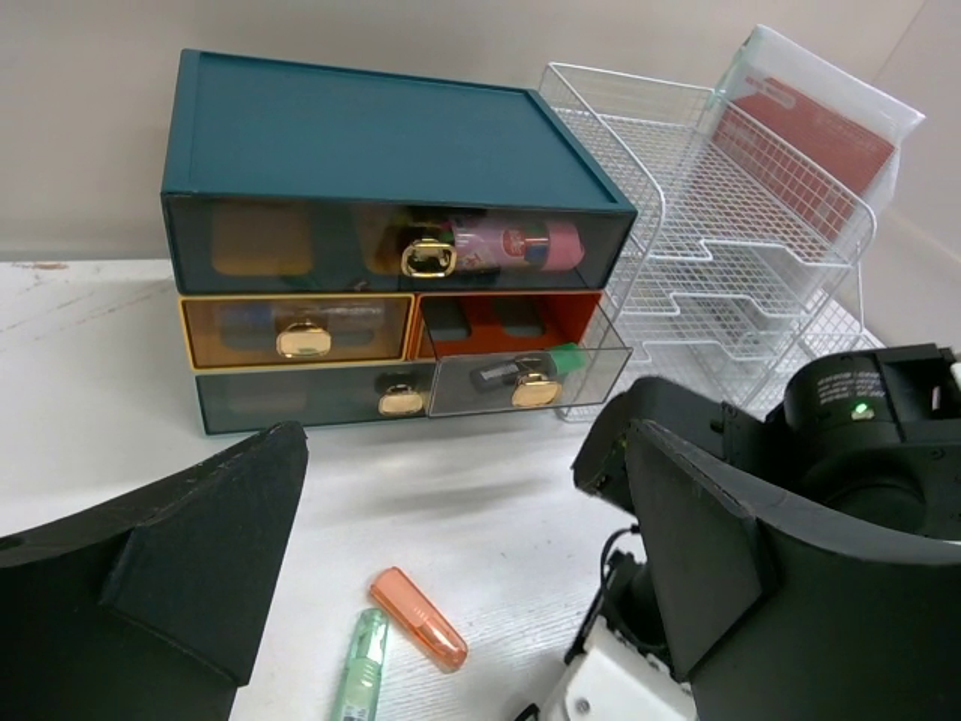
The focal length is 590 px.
- How far left/right must the TCP travel to sit in line with the green pen @ <361, 669> (mm)? Digits only. Use signs: + is right.
= -75
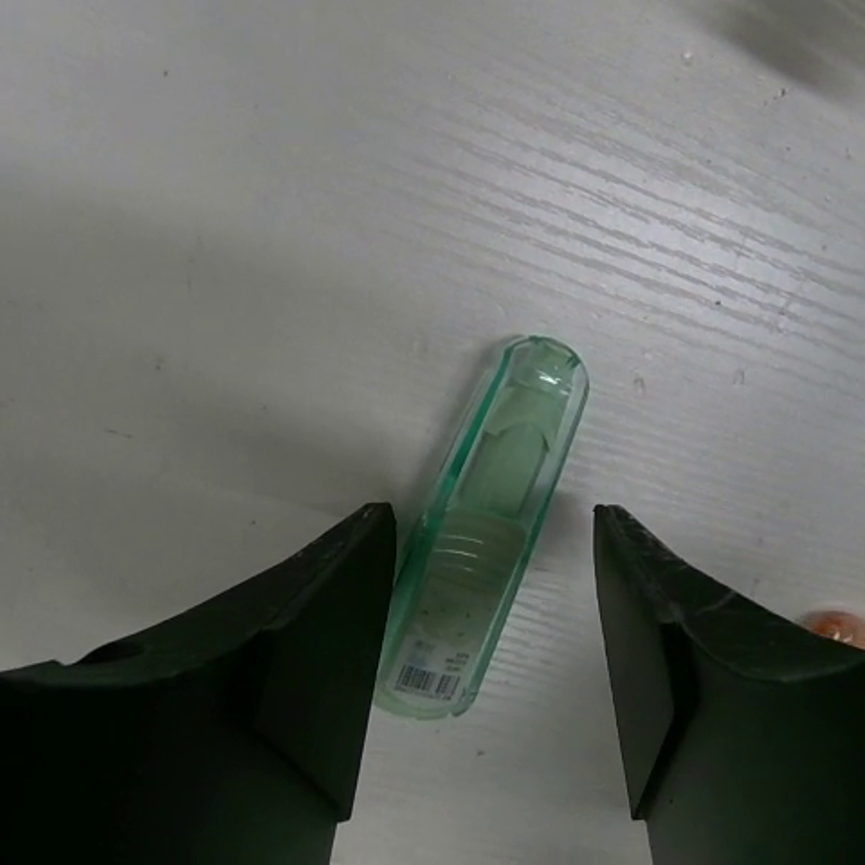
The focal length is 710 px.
- How far left/right must the TCP travel to sit in line with the barcode sticker @ <424, 678> (mm)? Digits only. Positive means right.
= -15
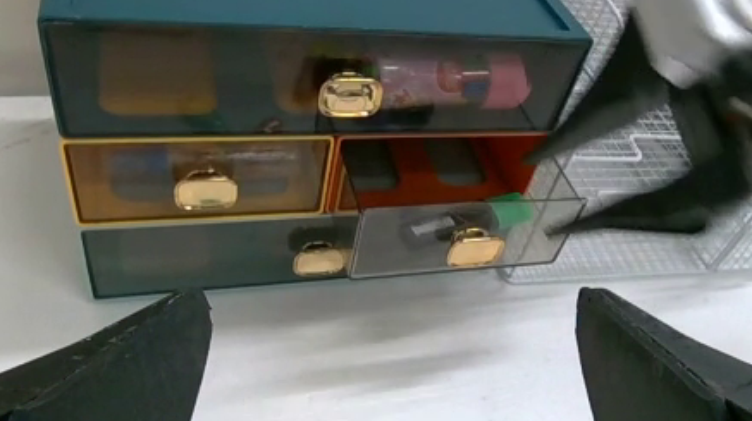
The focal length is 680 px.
- How far left/right must the TCP travel to sit in line with the bottom drawer @ <203, 258> (mm)? Digits only. Use signs: + is right.
= -145
